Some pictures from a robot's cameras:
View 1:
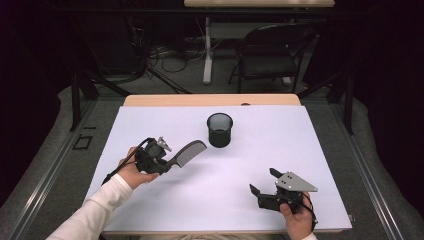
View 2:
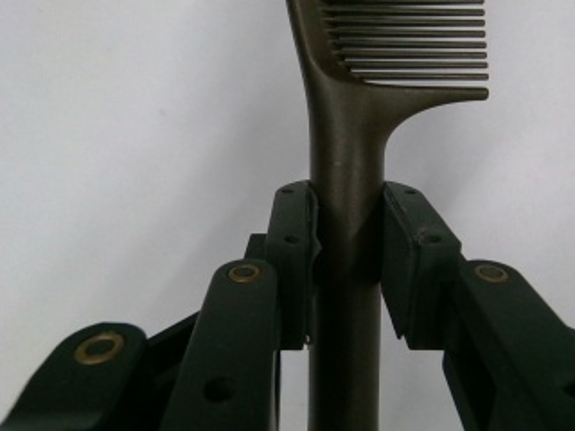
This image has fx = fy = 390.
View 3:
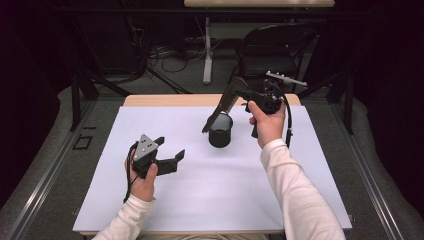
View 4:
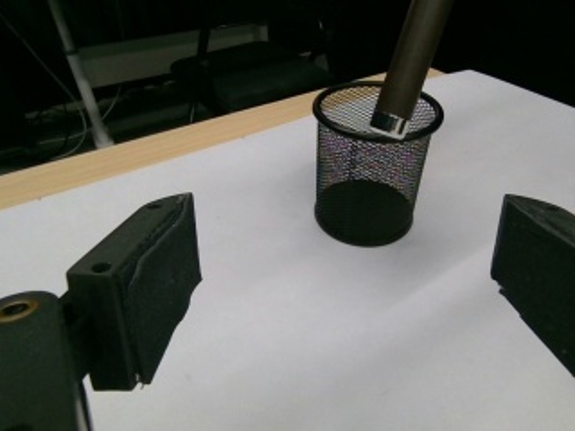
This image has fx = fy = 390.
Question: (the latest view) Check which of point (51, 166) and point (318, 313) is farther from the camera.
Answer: Point (51, 166) sits farther back.

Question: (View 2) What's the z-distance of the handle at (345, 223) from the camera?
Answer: Somewhere near 8.4 centimetres.

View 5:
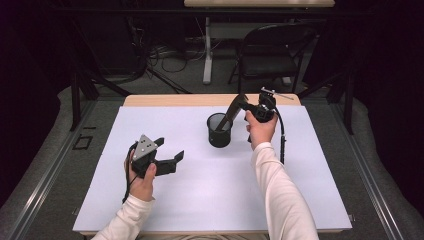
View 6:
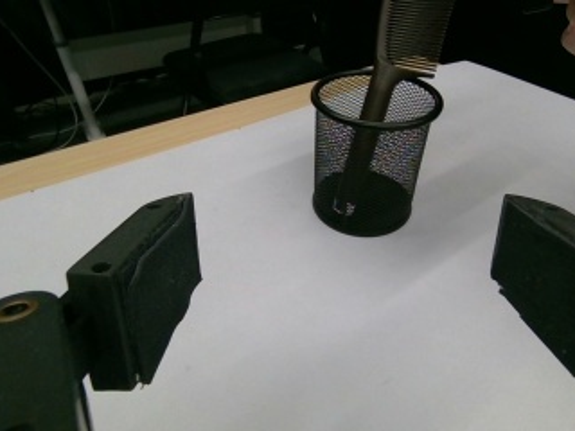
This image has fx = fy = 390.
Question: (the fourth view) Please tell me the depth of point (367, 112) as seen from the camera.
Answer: Somewhere near 31.0 centimetres.

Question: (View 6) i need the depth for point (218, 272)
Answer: About 27.7 centimetres from the camera.

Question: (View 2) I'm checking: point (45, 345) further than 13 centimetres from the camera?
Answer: yes

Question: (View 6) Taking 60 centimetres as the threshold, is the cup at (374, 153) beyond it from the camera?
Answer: no

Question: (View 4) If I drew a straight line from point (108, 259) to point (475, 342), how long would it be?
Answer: 23.0 centimetres

